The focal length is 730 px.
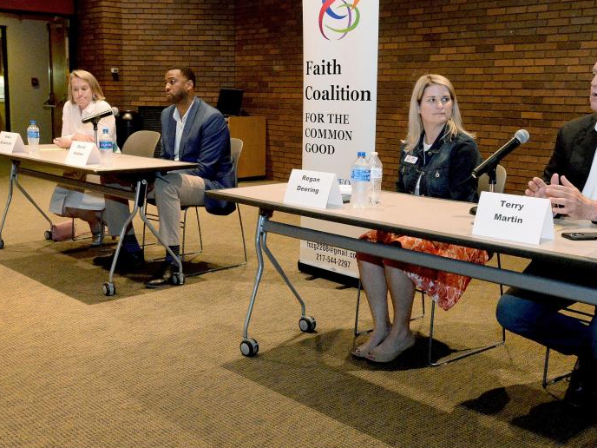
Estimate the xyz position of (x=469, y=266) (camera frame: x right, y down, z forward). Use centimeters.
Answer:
(55, 14, 232)

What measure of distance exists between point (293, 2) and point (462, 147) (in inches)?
246

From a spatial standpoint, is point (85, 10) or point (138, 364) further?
point (85, 10)

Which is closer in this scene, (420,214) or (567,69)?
(420,214)

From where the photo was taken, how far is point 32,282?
14.3 feet

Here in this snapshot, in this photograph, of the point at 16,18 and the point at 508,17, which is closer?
the point at 508,17

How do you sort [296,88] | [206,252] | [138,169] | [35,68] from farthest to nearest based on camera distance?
[35,68] > [296,88] > [206,252] > [138,169]

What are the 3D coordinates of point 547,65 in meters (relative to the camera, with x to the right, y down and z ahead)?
(2.21, -1.41, 6.47)

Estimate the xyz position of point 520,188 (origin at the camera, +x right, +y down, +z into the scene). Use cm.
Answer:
(209, -33, 685)

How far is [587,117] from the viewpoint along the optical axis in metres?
2.69

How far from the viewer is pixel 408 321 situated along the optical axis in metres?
3.18

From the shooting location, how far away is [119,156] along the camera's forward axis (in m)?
4.53

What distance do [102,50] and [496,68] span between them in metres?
5.09

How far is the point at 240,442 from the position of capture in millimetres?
2407

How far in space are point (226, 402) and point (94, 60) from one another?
7.83 meters

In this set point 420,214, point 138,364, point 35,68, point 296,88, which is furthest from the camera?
point 35,68

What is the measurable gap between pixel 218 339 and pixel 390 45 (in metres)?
5.24

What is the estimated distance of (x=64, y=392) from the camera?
9.18 ft

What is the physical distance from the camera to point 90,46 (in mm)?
9649

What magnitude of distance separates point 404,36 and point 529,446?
5952mm

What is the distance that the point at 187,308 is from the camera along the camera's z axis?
388cm

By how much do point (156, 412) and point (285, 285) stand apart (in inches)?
72.4

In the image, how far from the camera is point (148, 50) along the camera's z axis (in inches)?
372
